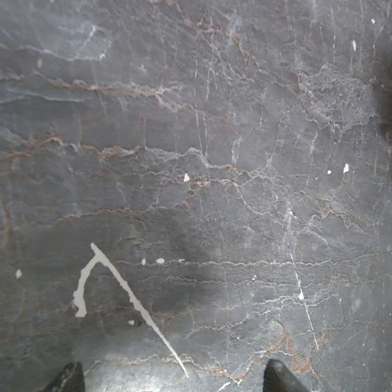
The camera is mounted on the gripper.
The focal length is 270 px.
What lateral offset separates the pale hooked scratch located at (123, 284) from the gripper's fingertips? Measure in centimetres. Left: 2.0 centimetres
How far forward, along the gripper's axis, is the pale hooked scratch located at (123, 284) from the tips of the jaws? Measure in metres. 0.023 metres
